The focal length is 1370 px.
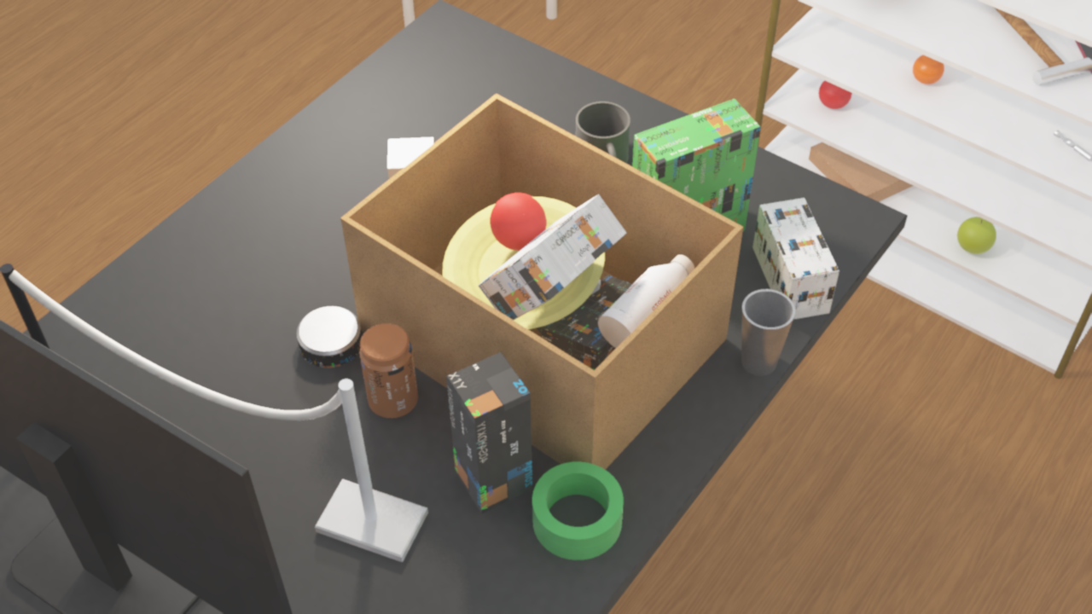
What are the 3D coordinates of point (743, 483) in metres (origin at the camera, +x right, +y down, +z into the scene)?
(0.392, 0.351, 2.724)

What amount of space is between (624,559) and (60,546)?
2.220 ft

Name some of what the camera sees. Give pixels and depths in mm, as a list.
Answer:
- can (329, 337): 1826 mm
- cup (764, 330): 1738 mm

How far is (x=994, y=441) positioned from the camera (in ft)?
9.144

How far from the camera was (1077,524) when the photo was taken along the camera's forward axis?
2.659 m

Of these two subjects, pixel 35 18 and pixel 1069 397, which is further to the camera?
pixel 35 18

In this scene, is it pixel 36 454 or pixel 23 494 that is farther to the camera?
pixel 23 494

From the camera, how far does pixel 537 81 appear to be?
7.262 ft

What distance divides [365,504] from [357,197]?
0.575m

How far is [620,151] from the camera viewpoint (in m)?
2.048

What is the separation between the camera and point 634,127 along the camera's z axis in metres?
2.141

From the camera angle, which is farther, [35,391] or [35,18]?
[35,18]

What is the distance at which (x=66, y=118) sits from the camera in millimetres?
3433

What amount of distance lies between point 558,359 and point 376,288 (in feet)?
1.024

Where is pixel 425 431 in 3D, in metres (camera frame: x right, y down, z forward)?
(-0.155, 0.161, 1.769)

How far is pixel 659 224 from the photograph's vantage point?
5.885 ft

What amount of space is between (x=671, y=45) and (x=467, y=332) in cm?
209.8

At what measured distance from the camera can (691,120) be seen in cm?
185.0
